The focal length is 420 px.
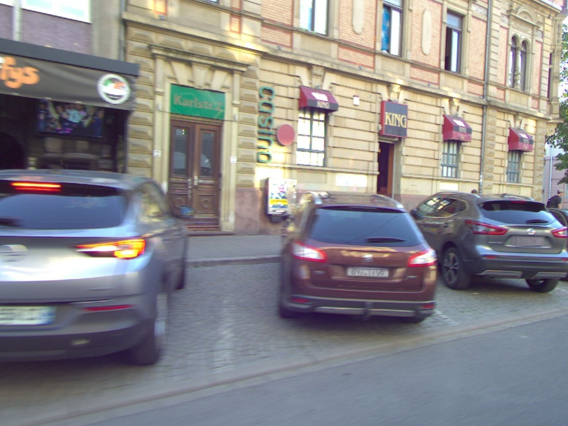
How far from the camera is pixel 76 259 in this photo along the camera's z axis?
2.93 meters

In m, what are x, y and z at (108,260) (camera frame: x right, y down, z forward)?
(-1.25, 0.33, 3.03)

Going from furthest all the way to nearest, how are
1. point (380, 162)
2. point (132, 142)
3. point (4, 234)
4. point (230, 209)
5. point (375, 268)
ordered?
point (380, 162) → point (230, 209) → point (132, 142) → point (375, 268) → point (4, 234)

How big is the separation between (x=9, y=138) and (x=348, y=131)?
32.3 feet

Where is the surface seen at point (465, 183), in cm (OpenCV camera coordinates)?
(754, -118, 1723)

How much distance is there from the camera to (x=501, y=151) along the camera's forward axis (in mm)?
18244

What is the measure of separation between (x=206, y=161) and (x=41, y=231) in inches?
451

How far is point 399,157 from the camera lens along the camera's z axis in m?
15.1

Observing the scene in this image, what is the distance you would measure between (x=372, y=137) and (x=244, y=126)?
16.2 feet

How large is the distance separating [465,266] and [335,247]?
3.33m

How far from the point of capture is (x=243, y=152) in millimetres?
11679

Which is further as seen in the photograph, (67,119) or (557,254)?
(67,119)

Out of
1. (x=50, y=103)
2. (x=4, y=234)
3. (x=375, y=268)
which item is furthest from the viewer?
(x=50, y=103)

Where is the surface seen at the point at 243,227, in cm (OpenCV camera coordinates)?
(-112, 39, 1184)

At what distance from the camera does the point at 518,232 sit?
6484 mm

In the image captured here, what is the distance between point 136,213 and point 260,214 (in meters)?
8.82

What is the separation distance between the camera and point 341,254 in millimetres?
4292

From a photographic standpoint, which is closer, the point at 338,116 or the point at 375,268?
the point at 375,268

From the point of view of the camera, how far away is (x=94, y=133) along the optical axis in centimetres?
950

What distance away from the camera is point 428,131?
15.9 meters

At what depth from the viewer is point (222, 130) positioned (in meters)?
11.4

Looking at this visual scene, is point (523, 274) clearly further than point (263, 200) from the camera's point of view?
No

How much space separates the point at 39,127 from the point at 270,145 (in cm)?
590
